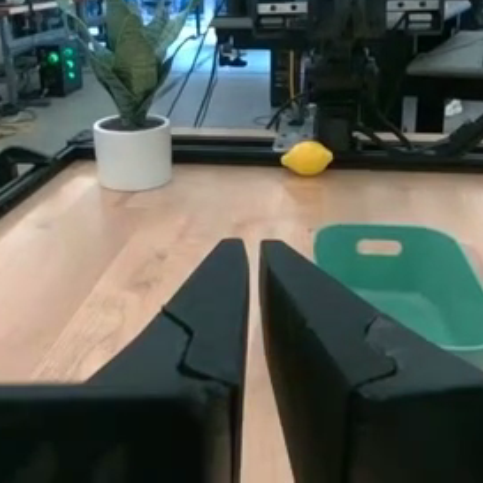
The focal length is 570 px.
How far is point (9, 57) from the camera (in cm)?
428.8
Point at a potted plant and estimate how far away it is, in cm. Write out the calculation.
Pixel: (131, 61)
Endpoints: (114, 188), (125, 2)
Size in pixels = √((125 − 114)² + (188 − 2)²) = 186 px
Actual size ≈ 21.6 cm
Depth = focal length × actual size / size in pixels = 570 × 21.6 / 186 = 66.2 cm
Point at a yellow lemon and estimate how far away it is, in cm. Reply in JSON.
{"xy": [308, 158], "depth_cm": 71.2}
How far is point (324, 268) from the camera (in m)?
0.443
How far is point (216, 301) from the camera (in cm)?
7.8
